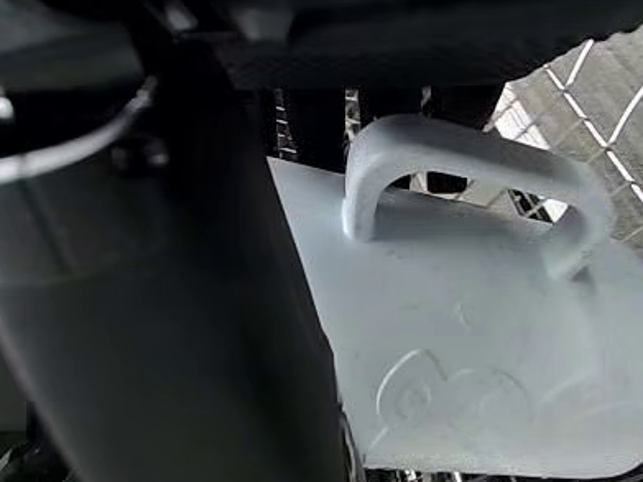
In this image, the depth of point (311,430) is roughly 6.9cm.
Point (282,296) has a depth from the camera of 6.2cm.
The estimated depth of point (311,46) from the camera is 6.0cm.
The distance from the camera to point (561,168) is 9.3cm.
In the comparison between point (415,420) and point (306,453), the closer to the camera is point (306,453).
Point (273,196) has a depth from the camera of 6.3cm.
